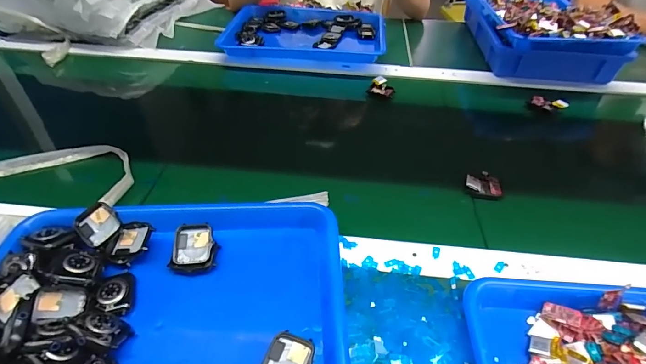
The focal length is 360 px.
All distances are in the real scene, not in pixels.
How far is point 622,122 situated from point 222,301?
126.8cm

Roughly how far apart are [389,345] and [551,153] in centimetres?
125.7

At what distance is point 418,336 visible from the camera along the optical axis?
1.079 ft

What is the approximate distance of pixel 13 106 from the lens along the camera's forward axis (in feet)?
2.63

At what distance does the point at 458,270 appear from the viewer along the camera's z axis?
1.246 ft

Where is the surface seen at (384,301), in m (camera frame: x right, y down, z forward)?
(0.060, 0.117, 0.352)

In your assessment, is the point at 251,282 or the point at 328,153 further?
the point at 328,153

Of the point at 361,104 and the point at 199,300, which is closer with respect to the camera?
the point at 199,300

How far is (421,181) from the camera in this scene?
41.95 inches

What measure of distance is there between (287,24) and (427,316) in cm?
68.5

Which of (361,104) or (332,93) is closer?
(332,93)

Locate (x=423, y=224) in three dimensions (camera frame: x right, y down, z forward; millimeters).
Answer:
(300, 128, 1068)

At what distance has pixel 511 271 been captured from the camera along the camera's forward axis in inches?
14.91

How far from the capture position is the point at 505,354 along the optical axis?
0.32m

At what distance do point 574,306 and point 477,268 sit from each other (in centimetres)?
9.2

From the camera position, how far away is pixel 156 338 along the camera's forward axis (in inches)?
12.90

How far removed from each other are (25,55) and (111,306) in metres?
0.73

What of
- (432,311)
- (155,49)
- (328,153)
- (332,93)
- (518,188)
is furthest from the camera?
(518,188)

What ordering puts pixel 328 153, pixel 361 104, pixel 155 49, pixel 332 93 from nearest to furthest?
pixel 332 93 < pixel 155 49 < pixel 361 104 < pixel 328 153

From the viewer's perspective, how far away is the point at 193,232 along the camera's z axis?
15.15 inches

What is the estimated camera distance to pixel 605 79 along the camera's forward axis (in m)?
0.66

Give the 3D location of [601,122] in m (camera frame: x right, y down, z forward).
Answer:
(0.872, -0.188, 1.110)

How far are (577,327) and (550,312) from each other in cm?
2.3
